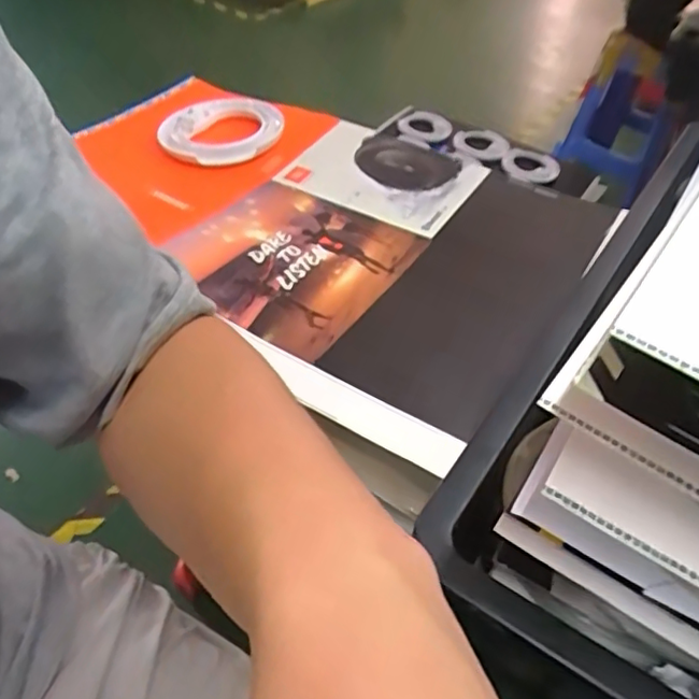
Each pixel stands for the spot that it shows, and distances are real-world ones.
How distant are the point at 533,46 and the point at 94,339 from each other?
2496mm

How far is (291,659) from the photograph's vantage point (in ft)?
0.503

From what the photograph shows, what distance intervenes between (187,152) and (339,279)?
0.793 feet

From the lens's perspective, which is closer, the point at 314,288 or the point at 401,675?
the point at 401,675

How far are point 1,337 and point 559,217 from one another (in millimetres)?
472

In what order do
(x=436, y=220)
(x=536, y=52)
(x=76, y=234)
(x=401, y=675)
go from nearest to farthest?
1. (x=401, y=675)
2. (x=76, y=234)
3. (x=436, y=220)
4. (x=536, y=52)

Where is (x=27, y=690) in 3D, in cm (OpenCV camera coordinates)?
(-19.8, 21.0, 39.3)

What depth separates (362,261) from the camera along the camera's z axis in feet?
1.841

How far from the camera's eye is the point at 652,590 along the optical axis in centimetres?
21.7

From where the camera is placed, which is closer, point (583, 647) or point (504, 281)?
point (583, 647)

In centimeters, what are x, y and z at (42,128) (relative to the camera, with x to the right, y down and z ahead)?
(-11.8, -8.5, 24.7)

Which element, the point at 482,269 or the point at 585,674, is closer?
the point at 585,674

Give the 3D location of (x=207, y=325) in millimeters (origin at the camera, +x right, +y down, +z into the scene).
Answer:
(-71, -12, 317)

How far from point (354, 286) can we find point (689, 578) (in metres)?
0.376

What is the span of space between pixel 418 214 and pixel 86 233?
15.60 inches

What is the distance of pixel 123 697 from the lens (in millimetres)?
407

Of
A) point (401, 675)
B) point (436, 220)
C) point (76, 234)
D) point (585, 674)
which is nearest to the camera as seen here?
point (401, 675)

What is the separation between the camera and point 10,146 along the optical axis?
23.2cm

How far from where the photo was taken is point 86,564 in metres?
0.501

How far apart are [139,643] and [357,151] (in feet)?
1.623

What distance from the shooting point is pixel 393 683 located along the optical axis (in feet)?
0.481

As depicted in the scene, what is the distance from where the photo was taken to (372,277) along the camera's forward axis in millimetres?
549

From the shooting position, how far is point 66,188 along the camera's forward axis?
25.0cm
